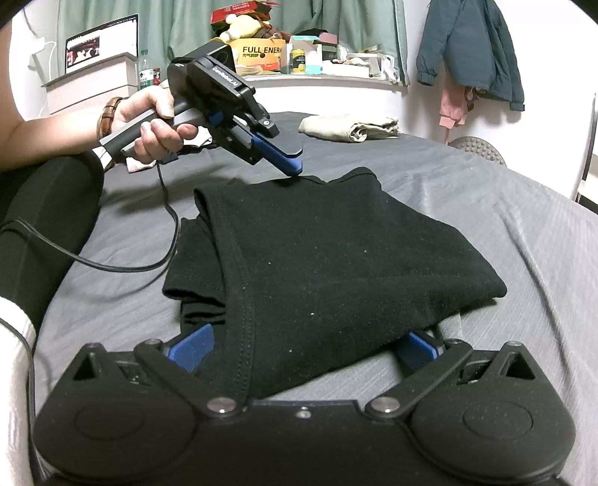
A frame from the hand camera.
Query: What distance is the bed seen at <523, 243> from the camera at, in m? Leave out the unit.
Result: 0.189
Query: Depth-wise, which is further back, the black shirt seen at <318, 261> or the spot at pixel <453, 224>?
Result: spot at pixel <453, 224>
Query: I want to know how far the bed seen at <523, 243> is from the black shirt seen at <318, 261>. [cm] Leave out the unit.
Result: 19.8
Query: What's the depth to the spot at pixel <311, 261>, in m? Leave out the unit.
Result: 0.137
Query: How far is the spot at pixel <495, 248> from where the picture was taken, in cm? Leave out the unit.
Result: 18.7
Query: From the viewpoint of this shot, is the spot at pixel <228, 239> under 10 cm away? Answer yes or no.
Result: No.
